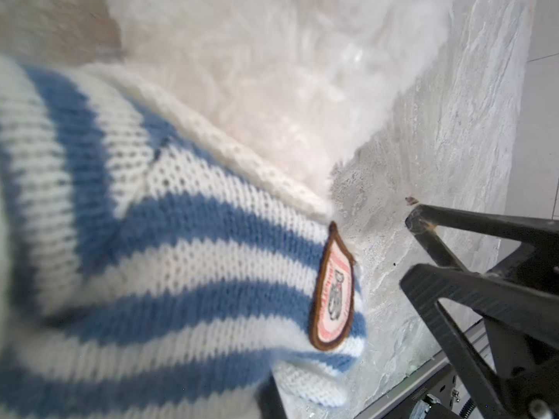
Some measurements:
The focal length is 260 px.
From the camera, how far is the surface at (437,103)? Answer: around 0.296 m
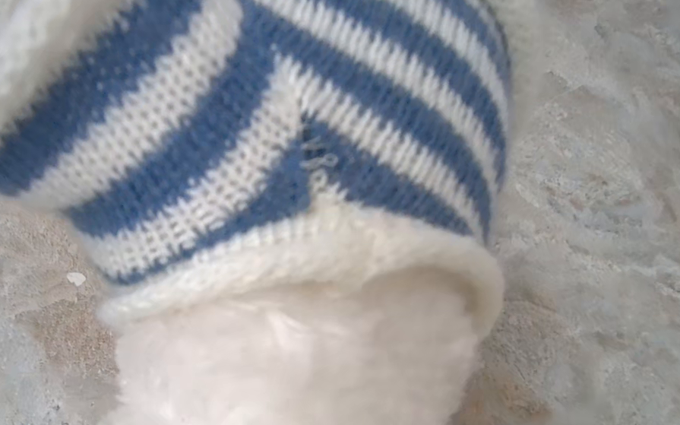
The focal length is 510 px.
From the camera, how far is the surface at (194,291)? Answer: around 0.085 m
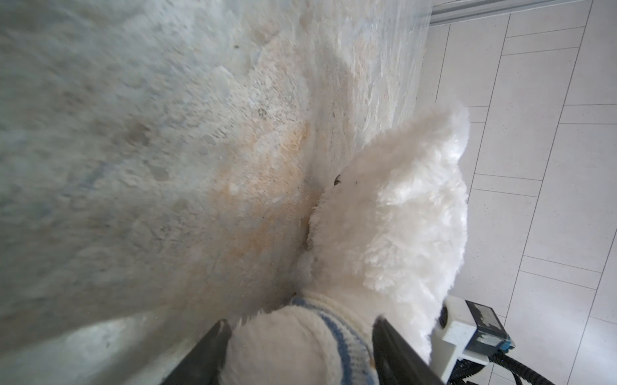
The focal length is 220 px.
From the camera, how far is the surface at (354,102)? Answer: around 0.230 m
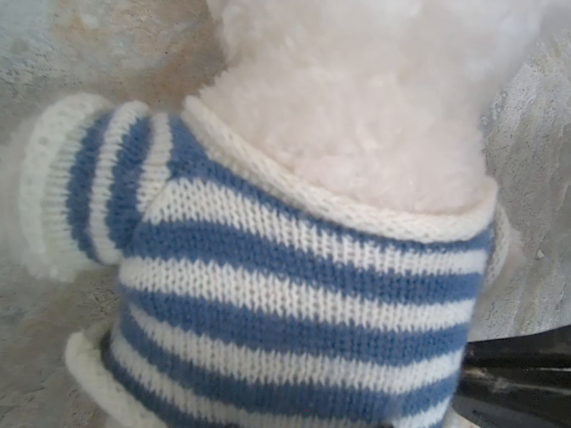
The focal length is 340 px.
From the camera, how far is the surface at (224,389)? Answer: around 0.081 m
